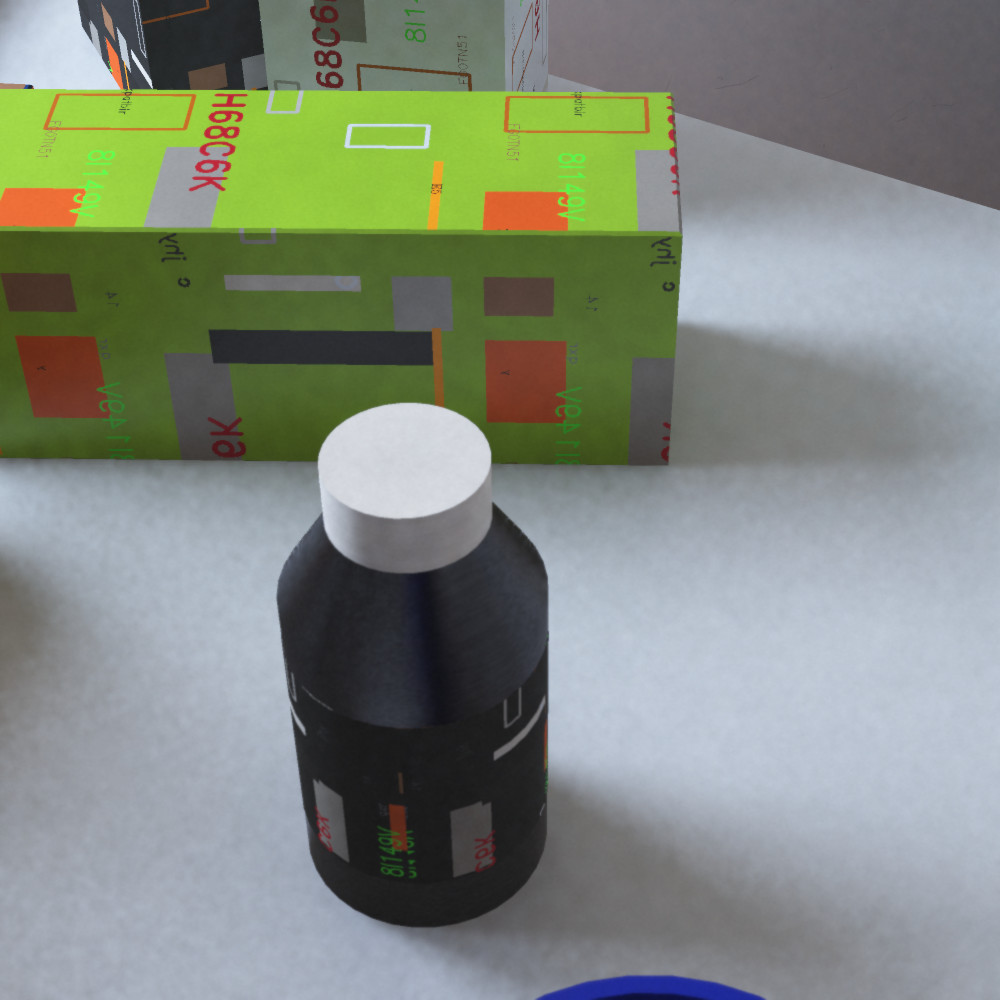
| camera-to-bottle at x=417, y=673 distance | 33.3 centimetres |
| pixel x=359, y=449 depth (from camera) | 33.2 centimetres |
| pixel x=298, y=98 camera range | 47.8 centimetres |
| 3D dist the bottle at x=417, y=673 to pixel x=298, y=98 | 19.9 centimetres |
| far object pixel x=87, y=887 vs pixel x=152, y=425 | pixel x=152, y=425 |
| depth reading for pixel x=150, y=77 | 56.9 centimetres |
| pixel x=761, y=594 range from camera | 44.9 centimetres |
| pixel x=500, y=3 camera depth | 51.3 centimetres |
